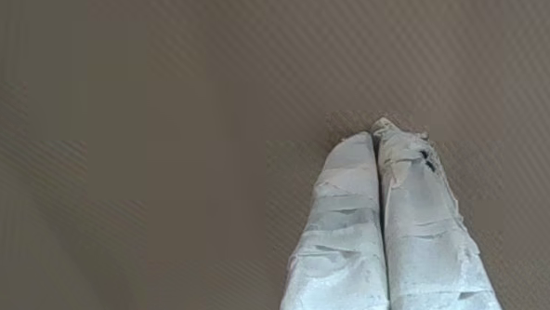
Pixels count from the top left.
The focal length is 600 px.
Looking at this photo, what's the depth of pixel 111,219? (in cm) Approx. 17.1 centimetres.
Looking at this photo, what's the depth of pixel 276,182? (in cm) Approx. 16.2 centimetres.
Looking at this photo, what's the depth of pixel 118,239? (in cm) Approx. 17.6 centimetres.
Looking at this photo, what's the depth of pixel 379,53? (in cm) Approx. 13.8 centimetres.
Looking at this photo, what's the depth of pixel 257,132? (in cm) Approx. 15.2 centimetres.
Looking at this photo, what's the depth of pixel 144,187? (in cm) Approx. 16.4 centimetres.
